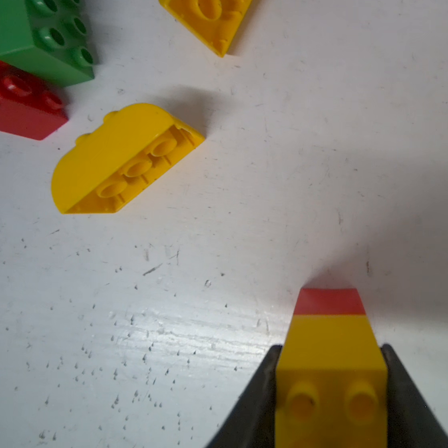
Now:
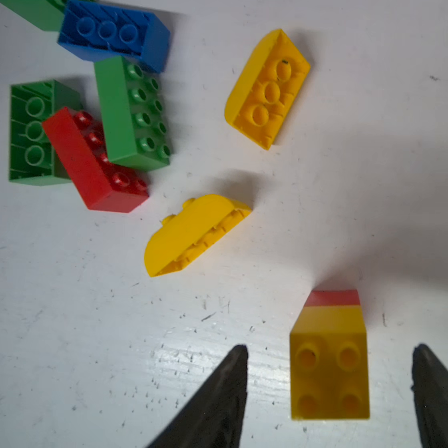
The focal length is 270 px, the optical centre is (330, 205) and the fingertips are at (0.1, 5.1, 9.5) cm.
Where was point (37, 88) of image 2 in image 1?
out of view
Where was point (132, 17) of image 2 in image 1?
out of view
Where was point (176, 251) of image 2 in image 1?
[95, 179]
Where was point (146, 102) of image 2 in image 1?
out of view
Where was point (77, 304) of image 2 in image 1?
out of view
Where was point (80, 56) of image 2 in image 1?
out of view
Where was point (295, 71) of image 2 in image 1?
out of view
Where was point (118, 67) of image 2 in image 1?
out of view
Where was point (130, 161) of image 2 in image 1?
[29, 62]
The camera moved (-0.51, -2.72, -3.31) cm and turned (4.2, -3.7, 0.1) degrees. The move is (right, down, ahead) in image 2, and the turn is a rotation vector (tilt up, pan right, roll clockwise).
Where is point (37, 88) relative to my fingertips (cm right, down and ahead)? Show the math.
Same point in image 1: out of view, so can't triangulate
Depth ≈ 18.8 cm
Right of the camera ≈ -20.6 cm
Down from the camera ≈ -7.7 cm
From the fingertips = (right, down, depth) - fingertips = (-20.6, -7.7, 18.8) - (0.1, 5.1, 9.5) = (-20.7, -12.8, 9.3) cm
Is that point where the fingertips would close? no
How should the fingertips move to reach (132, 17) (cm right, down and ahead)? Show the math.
Same point in image 1: out of view, so can't triangulate
Depth ≈ 19.0 cm
Right of the camera ≈ -14.1 cm
Down from the camera ≈ -12.4 cm
From the fingertips = (right, down, depth) - fingertips = (-14.1, -12.4, 19.0) - (0.1, 5.1, 9.5) = (-14.2, -17.5, 9.5) cm
Is that point where the fingertips would close? no
